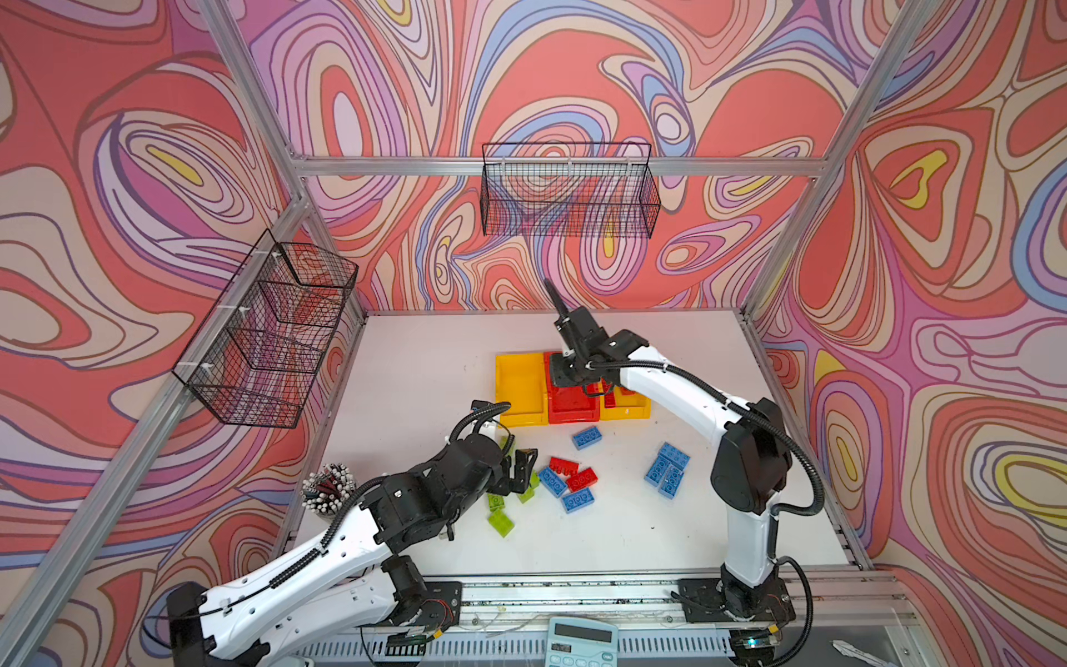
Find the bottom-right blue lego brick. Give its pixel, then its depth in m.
(670, 484), 0.883 m
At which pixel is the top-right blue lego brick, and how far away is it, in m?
(670, 454), 0.926 m
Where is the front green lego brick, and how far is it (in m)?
(504, 525), 0.826 m
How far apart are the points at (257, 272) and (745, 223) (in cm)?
113.9
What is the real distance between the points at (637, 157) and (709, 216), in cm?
26.9
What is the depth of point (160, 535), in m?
0.600
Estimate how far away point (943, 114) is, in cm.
68.2
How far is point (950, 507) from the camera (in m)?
0.663
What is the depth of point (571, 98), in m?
0.859
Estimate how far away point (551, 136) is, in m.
0.914
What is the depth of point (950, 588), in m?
0.667
